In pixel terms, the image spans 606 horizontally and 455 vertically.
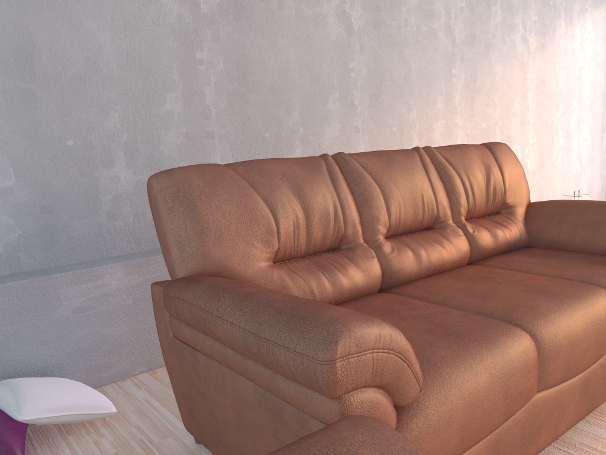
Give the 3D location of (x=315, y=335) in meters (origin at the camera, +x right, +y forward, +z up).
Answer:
(0.03, 1.04, -0.21)

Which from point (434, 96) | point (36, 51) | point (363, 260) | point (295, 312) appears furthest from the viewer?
point (434, 96)

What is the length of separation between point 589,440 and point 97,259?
2.08 metres

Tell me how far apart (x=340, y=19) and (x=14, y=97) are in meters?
1.90

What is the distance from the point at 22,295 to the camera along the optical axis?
6.86ft

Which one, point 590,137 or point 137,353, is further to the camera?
point 590,137

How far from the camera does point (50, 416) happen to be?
6.00 ft

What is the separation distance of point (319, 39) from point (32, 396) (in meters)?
2.37

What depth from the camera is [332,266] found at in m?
1.84

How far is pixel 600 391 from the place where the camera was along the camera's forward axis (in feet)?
5.92

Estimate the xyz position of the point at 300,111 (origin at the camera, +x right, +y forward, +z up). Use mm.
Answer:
(-16, 3072, 677)

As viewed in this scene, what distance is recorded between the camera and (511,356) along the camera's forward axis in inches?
55.7

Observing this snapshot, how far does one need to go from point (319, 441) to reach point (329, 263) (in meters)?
1.18

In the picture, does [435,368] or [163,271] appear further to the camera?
[163,271]

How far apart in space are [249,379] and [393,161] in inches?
49.4

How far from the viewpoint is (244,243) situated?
66.3 inches

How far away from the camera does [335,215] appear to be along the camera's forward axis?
192 cm

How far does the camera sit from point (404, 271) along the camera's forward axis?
6.57 feet

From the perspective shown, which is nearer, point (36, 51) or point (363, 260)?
point (363, 260)

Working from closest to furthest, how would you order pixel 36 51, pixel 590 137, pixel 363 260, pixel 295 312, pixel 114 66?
pixel 295 312, pixel 363 260, pixel 36 51, pixel 114 66, pixel 590 137

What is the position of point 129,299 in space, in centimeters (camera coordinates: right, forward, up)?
(-78, 236, -32)

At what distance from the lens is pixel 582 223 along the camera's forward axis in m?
2.46

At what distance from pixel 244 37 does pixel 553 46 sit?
331cm
